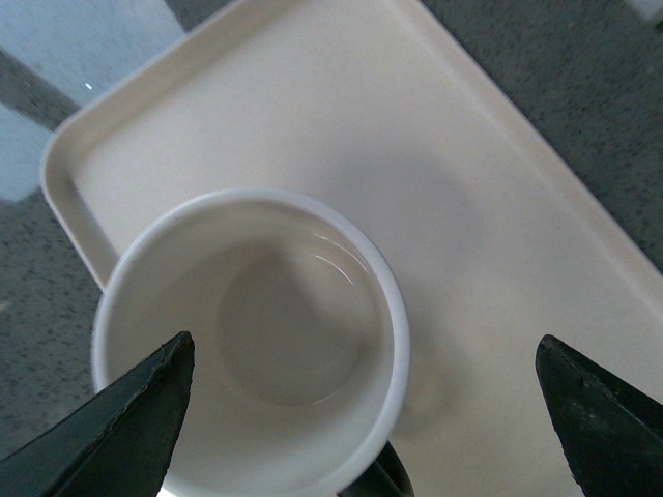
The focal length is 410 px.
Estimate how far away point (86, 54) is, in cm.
24.7
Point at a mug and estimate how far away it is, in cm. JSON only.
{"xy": [286, 297], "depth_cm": 21.6}
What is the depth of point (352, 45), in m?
0.24
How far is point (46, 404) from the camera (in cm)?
21.3
